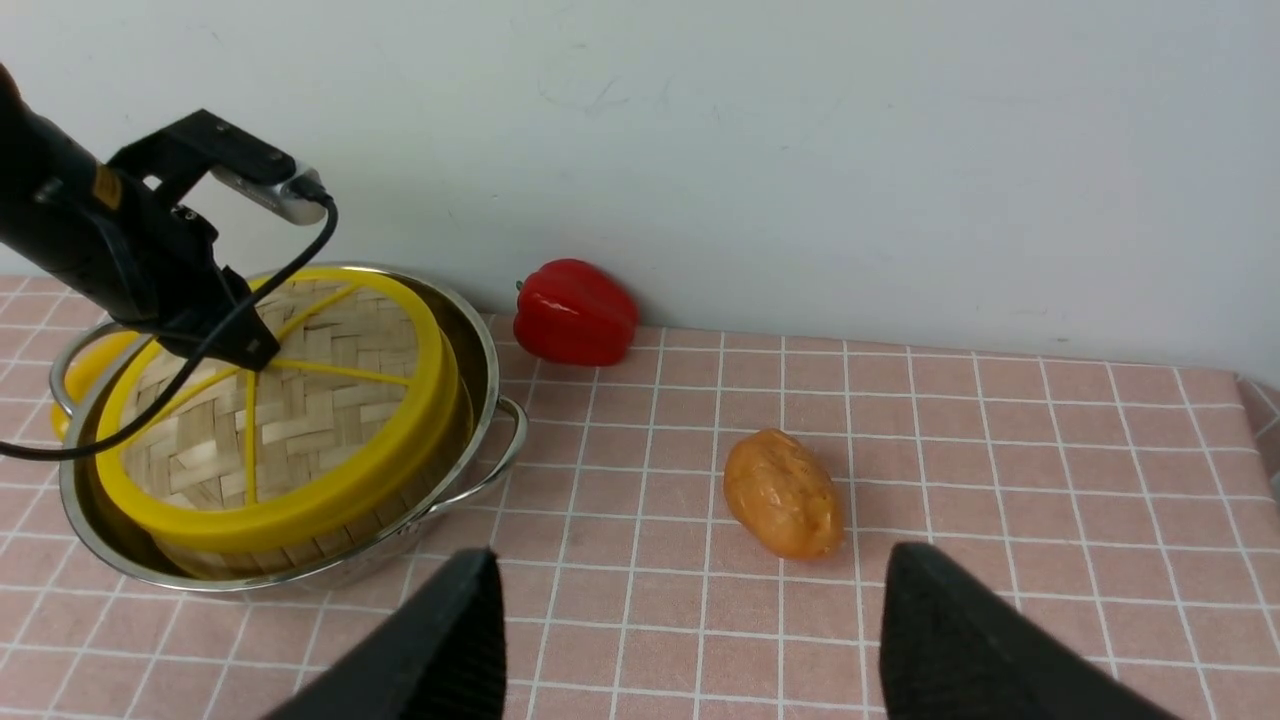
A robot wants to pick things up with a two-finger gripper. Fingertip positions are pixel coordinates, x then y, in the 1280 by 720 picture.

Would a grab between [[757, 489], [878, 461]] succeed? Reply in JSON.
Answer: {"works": false, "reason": "finger_hits_object"}

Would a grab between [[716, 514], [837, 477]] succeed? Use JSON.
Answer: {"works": true}

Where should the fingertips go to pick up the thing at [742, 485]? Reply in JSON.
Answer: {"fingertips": [[724, 522], [836, 481]]}

